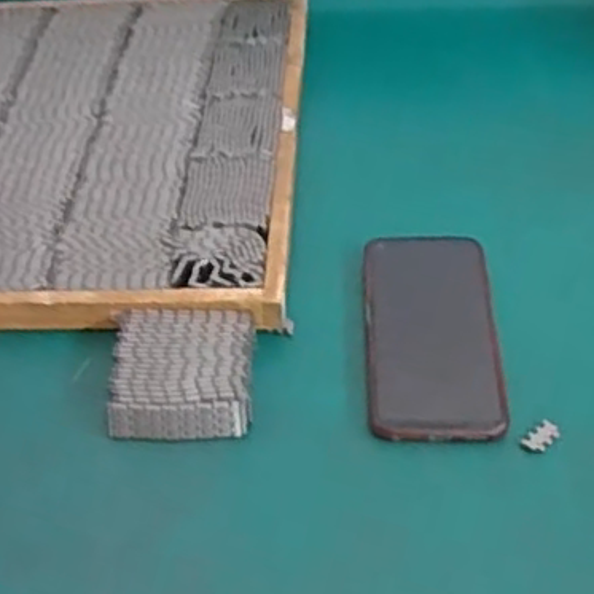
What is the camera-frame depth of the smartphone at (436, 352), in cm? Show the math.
Edge pixels: (438, 236), (437, 442)
True size parallel to the image plane ≈ 12.8 cm
Size in pixels = √((438 - 437)² + (442 - 236)²) = 206 px
Focal length ≈ 930 px
Distance from the camera = focal length · true size / size in pixels = 930 · 12.8 / 206 = 57.8 cm
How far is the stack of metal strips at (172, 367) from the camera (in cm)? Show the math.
Edge pixels: (109, 378), (252, 377)
True size parallel to the image plane ≈ 8.7 cm
Size in pixels = √((252 - 109)² + (378 - 377)²) = 143 px
Distance from the camera = focal length · true size / size in pixels = 930 · 8.7 / 143 = 56.6 cm
